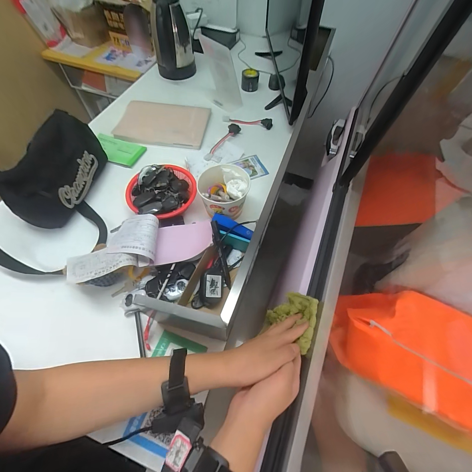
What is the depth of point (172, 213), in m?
0.586
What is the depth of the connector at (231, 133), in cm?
76.8
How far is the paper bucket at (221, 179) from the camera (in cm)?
60.3
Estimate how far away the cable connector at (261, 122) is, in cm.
83.3
